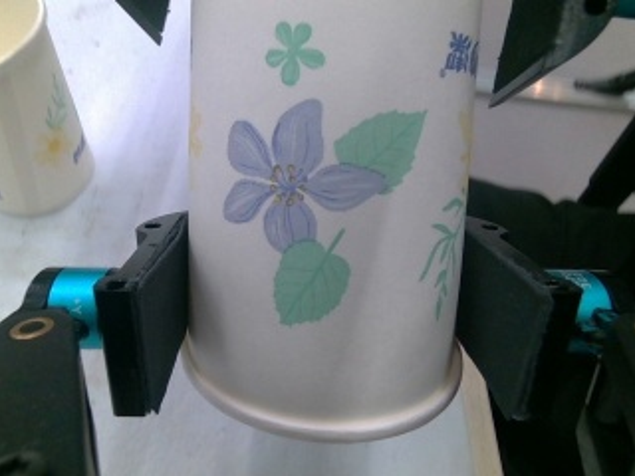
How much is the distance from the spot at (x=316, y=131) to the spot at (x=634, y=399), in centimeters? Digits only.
5.6
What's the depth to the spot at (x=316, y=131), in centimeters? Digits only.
6.6
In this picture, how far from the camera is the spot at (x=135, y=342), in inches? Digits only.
2.7
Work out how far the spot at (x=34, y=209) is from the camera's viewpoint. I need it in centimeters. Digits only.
18.7
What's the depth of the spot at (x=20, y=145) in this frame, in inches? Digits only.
6.1
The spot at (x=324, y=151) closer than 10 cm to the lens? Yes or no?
Yes
